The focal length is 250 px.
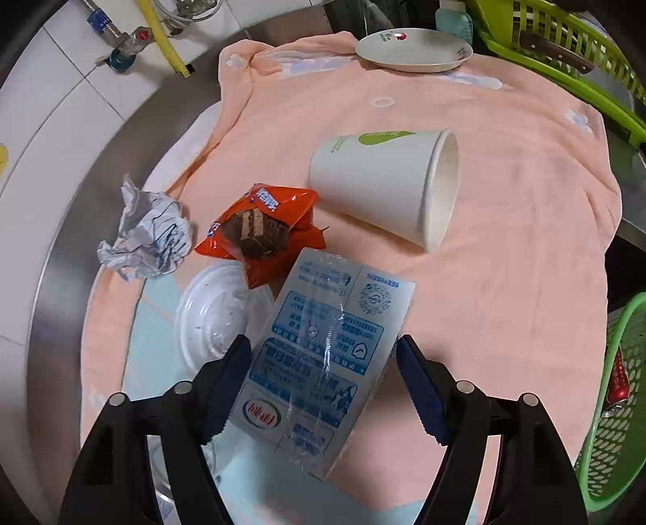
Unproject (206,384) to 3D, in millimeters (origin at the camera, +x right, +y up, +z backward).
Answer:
(-43, -40, -77)

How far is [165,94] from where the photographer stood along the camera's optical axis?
0.23 m

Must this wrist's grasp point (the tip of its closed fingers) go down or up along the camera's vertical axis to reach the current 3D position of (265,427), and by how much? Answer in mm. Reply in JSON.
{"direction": "down", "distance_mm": 38}

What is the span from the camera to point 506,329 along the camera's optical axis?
121mm

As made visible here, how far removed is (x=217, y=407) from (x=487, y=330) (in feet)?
0.49

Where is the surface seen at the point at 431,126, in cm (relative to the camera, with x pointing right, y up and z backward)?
(10.6, 14.3, -19.3)

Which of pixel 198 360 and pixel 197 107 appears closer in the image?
pixel 198 360

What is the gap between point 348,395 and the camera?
3.86 inches

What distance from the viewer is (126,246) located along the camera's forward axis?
15.4 centimetres

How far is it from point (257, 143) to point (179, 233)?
13.5 centimetres

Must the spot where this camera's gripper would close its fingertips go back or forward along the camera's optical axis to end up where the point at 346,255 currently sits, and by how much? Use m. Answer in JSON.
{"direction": "forward", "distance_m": 0.041}

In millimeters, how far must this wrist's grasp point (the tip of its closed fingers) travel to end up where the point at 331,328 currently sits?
23

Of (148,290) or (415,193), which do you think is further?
(148,290)

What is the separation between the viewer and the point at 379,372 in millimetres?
98

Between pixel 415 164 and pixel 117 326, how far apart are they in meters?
0.31

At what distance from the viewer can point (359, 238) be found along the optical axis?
0.17 meters

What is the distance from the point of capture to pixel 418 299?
146mm

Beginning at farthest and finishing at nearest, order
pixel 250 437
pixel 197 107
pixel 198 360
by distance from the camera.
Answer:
pixel 197 107, pixel 198 360, pixel 250 437

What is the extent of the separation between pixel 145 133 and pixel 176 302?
9.42 inches

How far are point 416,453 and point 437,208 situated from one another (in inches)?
6.20

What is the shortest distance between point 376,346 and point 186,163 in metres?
0.29

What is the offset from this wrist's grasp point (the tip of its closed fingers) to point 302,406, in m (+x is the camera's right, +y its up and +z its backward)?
(-0.011, -0.024, 0.027)

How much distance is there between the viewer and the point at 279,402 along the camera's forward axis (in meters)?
0.11

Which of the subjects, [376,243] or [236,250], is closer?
[236,250]

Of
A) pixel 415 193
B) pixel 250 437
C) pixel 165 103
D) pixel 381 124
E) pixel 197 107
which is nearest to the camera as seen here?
pixel 415 193

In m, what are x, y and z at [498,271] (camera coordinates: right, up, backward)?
(0.117, 0.002, -0.135)

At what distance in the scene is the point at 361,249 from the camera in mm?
169
